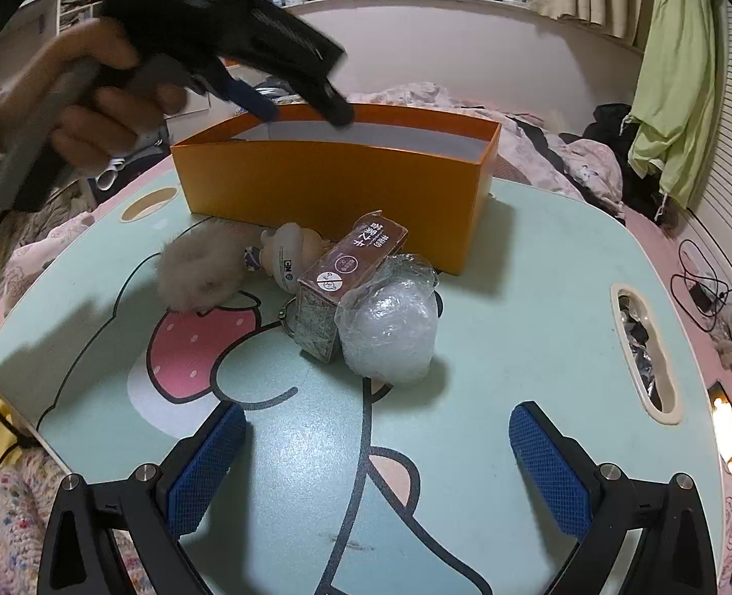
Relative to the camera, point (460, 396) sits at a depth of 12 centimetres.
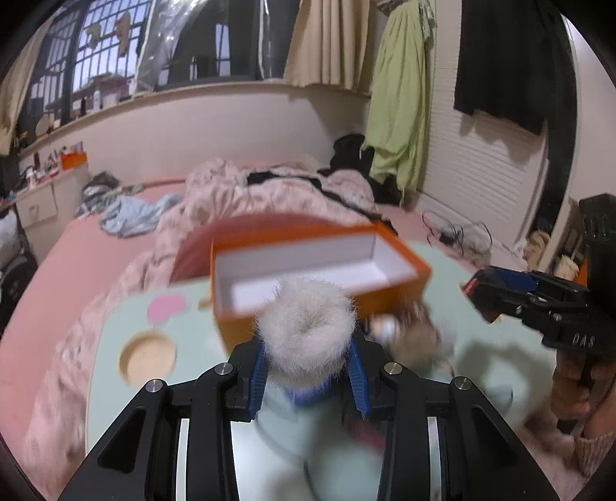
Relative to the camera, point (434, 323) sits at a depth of 26 centimetres.
